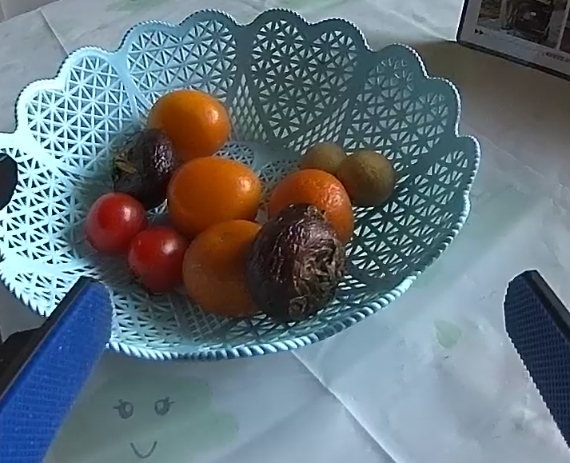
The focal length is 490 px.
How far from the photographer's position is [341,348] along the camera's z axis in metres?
0.195

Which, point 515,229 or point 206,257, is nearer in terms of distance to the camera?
point 206,257

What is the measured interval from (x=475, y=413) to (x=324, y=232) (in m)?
0.093

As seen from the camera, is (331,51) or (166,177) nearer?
(166,177)

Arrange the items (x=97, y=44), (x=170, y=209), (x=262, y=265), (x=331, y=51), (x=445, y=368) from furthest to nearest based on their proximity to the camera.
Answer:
(x=97, y=44), (x=331, y=51), (x=170, y=209), (x=445, y=368), (x=262, y=265)

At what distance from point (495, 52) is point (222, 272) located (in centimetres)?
29.3

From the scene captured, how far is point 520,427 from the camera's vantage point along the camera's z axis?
0.543 feet

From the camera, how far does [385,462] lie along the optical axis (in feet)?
0.535

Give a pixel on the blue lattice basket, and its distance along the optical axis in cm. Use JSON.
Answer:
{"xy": [417, 123], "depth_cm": 22.8}

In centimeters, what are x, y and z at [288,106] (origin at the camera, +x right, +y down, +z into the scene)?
(0.2, -7.2, 27.7)

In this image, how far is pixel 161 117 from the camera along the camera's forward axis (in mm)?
244

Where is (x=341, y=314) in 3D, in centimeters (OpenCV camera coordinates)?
(1.7, 2.6, 14.9)

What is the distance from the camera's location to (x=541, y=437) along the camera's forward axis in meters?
0.161

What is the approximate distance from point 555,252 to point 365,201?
102mm

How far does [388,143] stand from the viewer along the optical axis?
0.240 meters

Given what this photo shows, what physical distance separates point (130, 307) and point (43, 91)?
125 mm

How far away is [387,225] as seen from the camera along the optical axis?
0.692 feet

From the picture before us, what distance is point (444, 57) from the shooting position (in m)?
0.341
